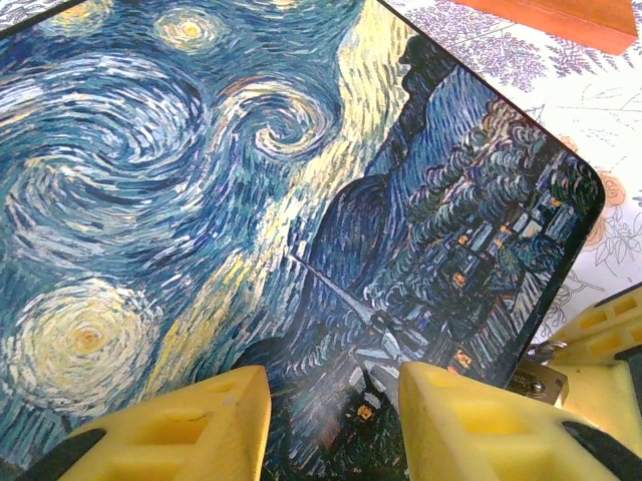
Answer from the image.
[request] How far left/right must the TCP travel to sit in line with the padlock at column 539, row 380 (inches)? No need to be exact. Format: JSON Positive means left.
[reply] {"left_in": -3}
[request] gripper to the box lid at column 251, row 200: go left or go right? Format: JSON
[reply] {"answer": "left"}
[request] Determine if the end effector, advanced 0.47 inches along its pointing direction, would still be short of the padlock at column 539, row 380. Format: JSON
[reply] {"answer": true}
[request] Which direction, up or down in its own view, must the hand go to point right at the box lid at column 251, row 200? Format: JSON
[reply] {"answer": "up"}
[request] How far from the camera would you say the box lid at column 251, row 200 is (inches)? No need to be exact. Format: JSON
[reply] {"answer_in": 5}
